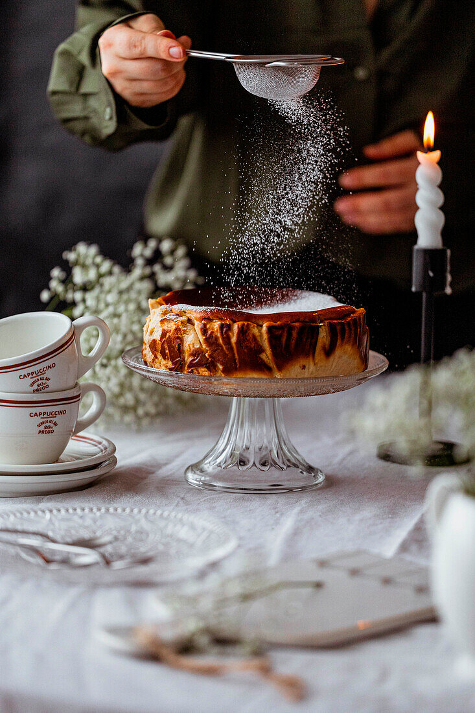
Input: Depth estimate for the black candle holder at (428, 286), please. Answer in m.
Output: roughly 1.16 m
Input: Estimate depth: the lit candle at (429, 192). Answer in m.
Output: roughly 1.15 m
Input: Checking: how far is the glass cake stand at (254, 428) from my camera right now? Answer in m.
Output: roughly 1.11 m
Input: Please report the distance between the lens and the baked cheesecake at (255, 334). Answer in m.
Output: roughly 1.01 m
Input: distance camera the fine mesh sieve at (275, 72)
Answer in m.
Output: roughly 1.13 m
